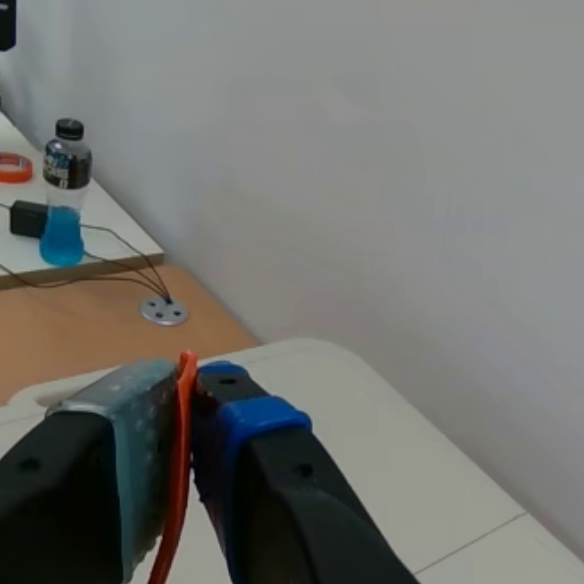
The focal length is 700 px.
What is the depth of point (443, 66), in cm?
70.3
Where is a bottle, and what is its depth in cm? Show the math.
Location: (68, 161)
Endpoints: (63, 265), (69, 121)
Size in the image = sqrt((69 - 63)^2 + (265 - 121)^2) = 144 px
Actual size ≈ 22.2 cm
Depth = focal length * actual size / size in the image = 700 * 22.2 / 144 = 107.9 cm
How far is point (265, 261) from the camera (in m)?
1.010
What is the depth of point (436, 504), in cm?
58.9
